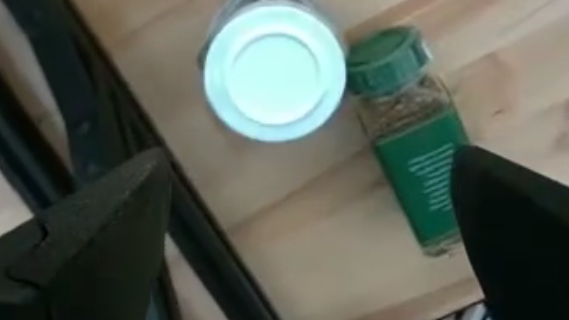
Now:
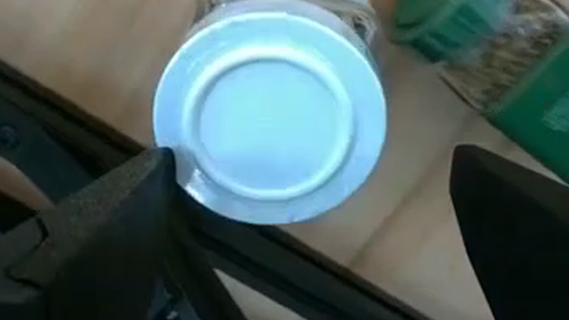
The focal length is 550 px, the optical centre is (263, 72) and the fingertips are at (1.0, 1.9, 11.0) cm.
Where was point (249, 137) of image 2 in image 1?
[261, 80]
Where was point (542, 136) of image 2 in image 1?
[403, 173]
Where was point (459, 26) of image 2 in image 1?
[381, 75]
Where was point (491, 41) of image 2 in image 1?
[396, 97]
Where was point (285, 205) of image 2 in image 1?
[259, 127]
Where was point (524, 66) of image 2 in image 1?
[409, 121]
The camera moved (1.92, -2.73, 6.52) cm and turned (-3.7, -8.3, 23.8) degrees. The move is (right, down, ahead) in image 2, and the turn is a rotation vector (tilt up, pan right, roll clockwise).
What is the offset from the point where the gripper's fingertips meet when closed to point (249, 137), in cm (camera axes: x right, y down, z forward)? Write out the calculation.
In image 1: (261, 80)
Lens distortion: small
With the camera's turn undone = (261, 80) rotated by (3.7, 8.3, -23.8) degrees = (335, 29)
Shift in y = 29 - 137 = -108 px
Pixels from centre = 29 - 72 = -43 px
Depth = (focal length · move down - pixels from centre · move ahead) / shift = (550 · (-2.73) - (-43) · 6.52) / (-108) = (-1501.5 - (-280.36)) / (-108) = -1221.14 / (-108) = 11.3 cm
Right of the camera = (x - centre x) · depth / focal length = (249 - 263) · 11.3 / 550 = -0.3 cm
Down from the camera = (y - centre y) · depth / focal length = (137 - 72) · 11.3 / 550 = 1.3 cm
Offset = (right, down, depth) - fingertips = (-0.3, 1.3, 11.3) - (1.0, 1.9, 11.0) = (-1.3, -0.6, 0.3) cm
Is that point where the fingertips would close? maybe
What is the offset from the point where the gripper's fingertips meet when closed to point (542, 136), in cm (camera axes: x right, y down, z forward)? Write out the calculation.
In image 1: (403, 173)
Lens distortion: small
With the camera's turn undone = (403, 173) rotated by (3.7, 8.3, -23.8) degrees = (512, 57)
Shift in y = 57 - 136 = -79 px
Pixels from centre = 57 - 72 = -15 px
Depth = (focal length · move down - pixels from centre · move ahead) / shift = (550 · (-2.73) - (-15) · 6.52) / (-79) = (-1501.5 - (-97.8)) / (-79) = -1403.7 / (-79) = 17.8 cm
Right of the camera = (x - centre x) · depth / focal length = (542 - 263) · 17.8 / 550 = 9.0 cm
Down from the camera = (y - centre y) · depth / focal length = (136 - 72) · 17.8 / 550 = 2.1 cm
Offset = (right, down, depth) - fingertips = (9.0, 2.1, 17.8) - (1.0, 1.9, 11.0) = (8.0, 0.2, 6.8) cm
Is that point where the fingertips would close? no
